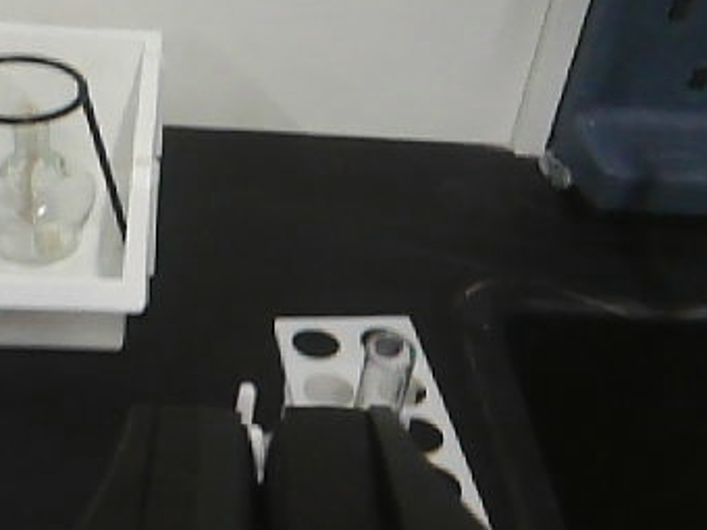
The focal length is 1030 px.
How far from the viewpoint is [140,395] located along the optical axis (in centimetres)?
58.4

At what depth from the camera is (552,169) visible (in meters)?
0.82

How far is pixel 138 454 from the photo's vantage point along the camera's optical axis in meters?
0.10

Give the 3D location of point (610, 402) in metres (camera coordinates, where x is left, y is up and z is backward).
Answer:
(-0.180, -0.096, -0.753)

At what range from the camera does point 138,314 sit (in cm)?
63.4

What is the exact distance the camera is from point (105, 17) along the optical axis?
0.76m

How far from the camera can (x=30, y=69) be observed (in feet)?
2.04

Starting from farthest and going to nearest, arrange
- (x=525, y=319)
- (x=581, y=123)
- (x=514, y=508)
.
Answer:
(x=581, y=123), (x=525, y=319), (x=514, y=508)

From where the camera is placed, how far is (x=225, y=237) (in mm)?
710

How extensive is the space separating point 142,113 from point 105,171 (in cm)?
5.2

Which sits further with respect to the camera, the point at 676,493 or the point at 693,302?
the point at 676,493

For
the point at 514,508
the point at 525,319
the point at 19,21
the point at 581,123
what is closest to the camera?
the point at 514,508

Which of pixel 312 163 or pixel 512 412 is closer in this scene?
pixel 512 412

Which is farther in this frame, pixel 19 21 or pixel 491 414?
pixel 19 21

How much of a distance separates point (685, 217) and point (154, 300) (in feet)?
1.34

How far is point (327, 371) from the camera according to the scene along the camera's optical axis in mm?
485

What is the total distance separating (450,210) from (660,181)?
14.9 cm

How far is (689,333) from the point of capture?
0.72 m

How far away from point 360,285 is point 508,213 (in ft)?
0.51

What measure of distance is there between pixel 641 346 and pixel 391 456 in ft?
2.11

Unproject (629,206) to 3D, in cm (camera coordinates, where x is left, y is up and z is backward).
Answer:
(-20.0, 4.3, -77.2)

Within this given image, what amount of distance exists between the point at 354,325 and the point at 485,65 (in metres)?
0.37

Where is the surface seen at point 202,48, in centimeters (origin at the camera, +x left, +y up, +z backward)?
(11.6, 16.8, -78.3)
